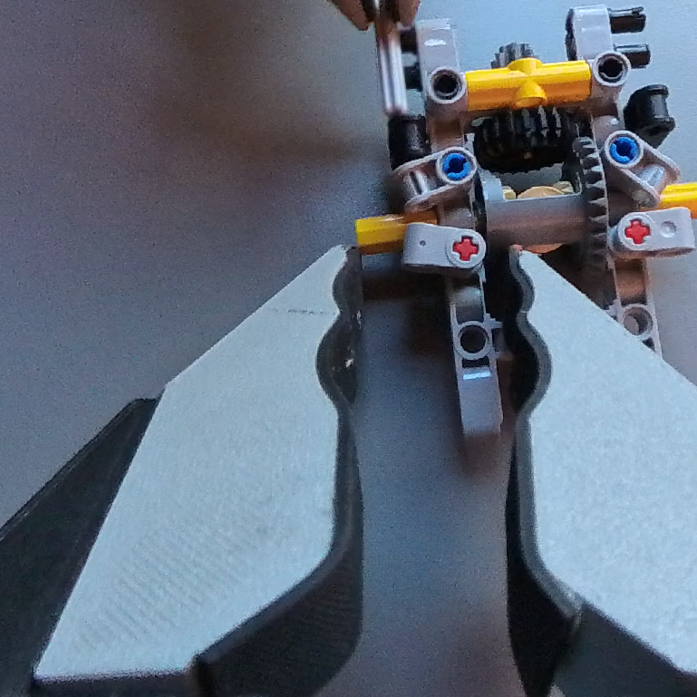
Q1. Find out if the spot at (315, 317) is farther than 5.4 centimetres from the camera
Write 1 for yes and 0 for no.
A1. 1

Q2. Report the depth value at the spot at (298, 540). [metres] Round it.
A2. ~0.08 metres.

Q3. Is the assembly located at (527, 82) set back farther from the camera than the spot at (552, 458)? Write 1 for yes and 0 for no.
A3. 1

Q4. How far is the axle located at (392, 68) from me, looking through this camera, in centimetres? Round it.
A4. ~14 centimetres.

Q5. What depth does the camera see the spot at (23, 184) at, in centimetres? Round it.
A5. ~17 centimetres.

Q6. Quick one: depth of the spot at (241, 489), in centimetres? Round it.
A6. ~8 centimetres.

